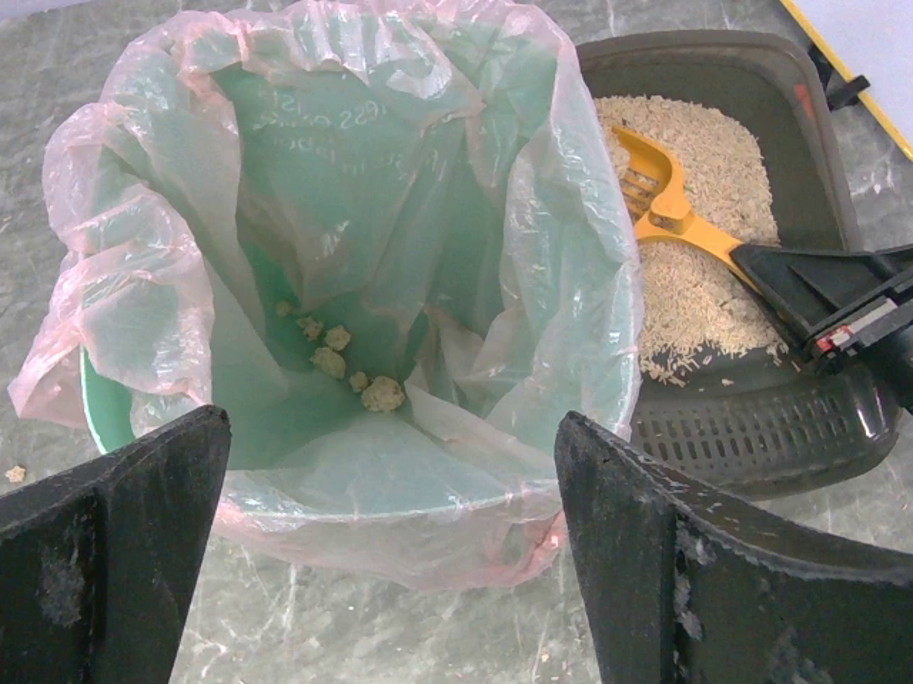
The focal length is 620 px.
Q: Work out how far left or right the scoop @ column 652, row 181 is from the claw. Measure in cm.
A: right 19.3 centimeters
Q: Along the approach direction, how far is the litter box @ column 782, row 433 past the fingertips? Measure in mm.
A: 140 millimeters
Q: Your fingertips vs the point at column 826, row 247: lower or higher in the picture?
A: lower
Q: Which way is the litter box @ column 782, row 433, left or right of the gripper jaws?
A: right
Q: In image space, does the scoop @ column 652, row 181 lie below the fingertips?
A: no
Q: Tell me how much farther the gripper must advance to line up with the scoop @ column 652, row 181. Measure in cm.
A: 33.0 centimeters
